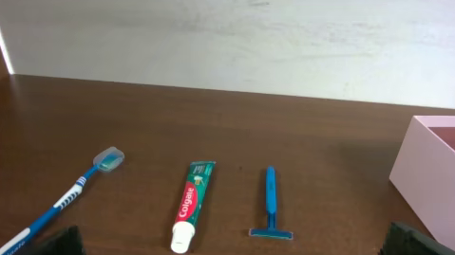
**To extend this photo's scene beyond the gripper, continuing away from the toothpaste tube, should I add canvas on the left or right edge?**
right

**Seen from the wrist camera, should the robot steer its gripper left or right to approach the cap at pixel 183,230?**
left

